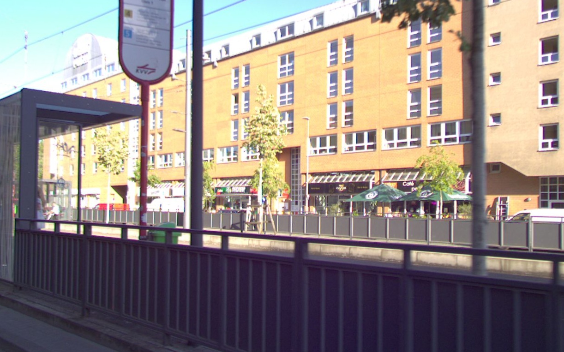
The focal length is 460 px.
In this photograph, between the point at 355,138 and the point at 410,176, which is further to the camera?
the point at 355,138

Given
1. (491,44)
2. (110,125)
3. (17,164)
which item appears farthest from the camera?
(110,125)

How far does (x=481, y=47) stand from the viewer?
9.41ft

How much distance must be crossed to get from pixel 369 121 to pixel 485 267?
95.5ft

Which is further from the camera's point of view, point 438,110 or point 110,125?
point 438,110

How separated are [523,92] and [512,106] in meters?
1.03

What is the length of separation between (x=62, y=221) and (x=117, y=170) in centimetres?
2229

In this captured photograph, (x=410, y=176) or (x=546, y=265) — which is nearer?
(x=546, y=265)

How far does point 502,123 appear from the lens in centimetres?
3131

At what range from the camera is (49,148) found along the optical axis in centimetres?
649

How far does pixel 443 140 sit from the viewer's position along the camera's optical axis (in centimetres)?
3472

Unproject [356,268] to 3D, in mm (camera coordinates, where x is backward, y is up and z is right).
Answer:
(-11374, -2237, 1839)

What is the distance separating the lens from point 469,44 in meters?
2.88

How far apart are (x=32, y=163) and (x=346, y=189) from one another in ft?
113

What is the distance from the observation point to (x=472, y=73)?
2884mm

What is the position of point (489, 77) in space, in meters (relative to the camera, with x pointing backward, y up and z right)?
(-2.87, 0.59, 1.27)

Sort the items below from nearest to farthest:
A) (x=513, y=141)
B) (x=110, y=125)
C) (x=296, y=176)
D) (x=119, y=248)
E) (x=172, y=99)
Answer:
(x=110, y=125) → (x=119, y=248) → (x=513, y=141) → (x=296, y=176) → (x=172, y=99)

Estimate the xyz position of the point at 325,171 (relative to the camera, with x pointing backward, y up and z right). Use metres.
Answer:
(-41.31, 0.37, 3.86)

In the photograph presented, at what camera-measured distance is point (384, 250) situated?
12.2 m

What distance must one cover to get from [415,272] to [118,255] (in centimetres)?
899

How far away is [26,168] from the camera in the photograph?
6.16 metres

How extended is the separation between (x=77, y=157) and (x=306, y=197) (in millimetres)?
37107

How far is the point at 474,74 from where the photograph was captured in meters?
2.86
